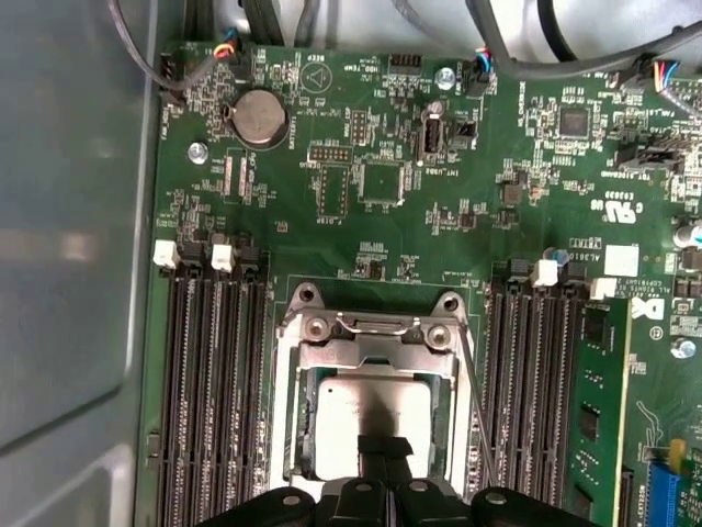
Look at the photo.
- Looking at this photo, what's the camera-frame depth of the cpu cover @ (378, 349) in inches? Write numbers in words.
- Six inches.
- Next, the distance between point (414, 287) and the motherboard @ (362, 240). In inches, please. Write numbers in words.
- One inch.
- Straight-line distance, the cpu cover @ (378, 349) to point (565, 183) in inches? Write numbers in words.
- Four inches.
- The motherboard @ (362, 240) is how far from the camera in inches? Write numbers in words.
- Seven inches.
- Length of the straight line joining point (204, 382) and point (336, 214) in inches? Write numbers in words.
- Three inches.
